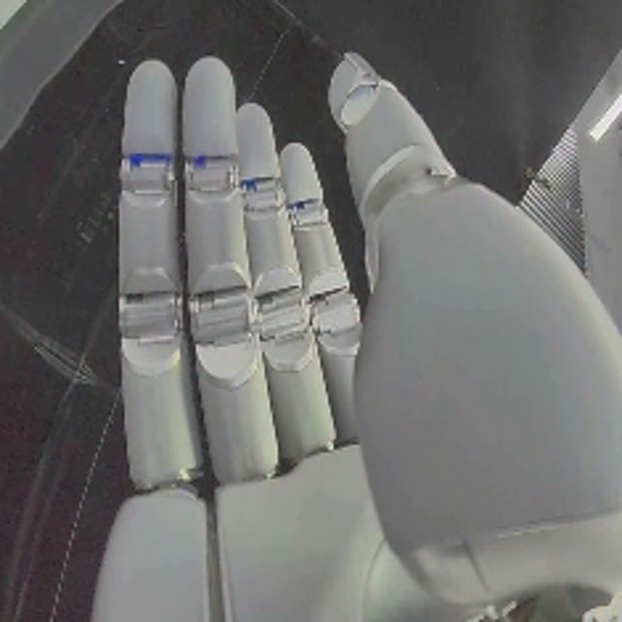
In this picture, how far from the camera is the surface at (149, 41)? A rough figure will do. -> About 688 mm.
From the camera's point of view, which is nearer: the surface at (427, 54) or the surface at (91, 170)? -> The surface at (91, 170).
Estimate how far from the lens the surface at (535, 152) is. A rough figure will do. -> About 1082 mm.
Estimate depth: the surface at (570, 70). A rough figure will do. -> About 872 mm.
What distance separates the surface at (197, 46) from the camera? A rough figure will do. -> About 729 mm.
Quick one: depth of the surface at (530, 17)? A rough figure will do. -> About 791 mm.
